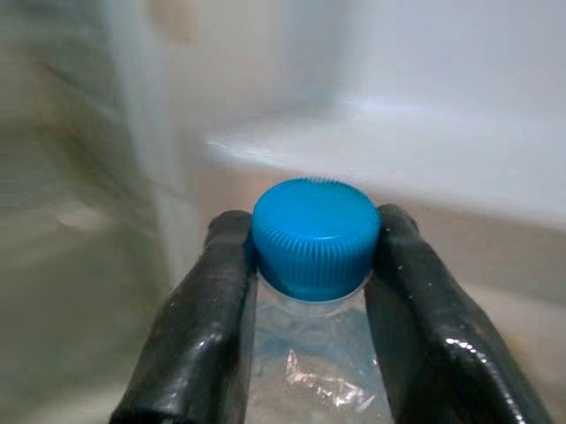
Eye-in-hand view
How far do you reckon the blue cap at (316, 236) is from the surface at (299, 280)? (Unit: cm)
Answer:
approx. 1.1 cm
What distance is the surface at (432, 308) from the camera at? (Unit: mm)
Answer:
approx. 61 mm
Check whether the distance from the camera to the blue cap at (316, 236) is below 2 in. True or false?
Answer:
false
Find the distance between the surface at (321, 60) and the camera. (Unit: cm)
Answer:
approx. 18.2 cm
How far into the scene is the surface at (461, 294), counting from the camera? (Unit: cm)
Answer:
approx. 6.4 cm
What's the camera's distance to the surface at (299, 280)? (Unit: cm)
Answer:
approx. 7.8 cm
